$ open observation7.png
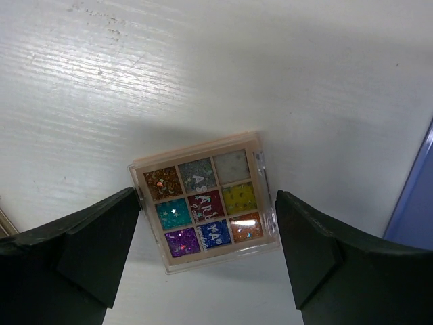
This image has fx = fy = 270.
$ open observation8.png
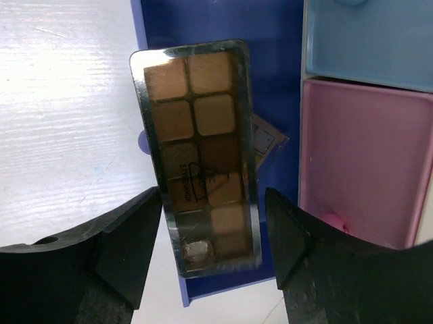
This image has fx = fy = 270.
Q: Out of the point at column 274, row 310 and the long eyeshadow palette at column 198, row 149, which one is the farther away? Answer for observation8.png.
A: point at column 274, row 310
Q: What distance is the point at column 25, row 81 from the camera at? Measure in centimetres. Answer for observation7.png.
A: 12.9
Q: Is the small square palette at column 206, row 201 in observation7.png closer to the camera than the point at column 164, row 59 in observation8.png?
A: No.
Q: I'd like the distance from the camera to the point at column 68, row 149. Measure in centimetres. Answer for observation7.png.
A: 14.0
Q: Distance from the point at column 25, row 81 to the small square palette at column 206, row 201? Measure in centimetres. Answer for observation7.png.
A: 11.0
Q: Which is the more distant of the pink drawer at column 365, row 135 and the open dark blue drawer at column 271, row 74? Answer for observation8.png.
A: open dark blue drawer
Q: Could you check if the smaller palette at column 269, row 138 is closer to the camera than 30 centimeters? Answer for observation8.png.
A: Yes.
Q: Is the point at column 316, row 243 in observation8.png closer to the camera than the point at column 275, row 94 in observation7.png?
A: Yes.
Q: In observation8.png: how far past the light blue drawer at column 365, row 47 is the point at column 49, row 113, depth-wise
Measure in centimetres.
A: 8.9
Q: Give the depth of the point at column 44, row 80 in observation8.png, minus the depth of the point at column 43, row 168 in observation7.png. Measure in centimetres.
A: 3.9
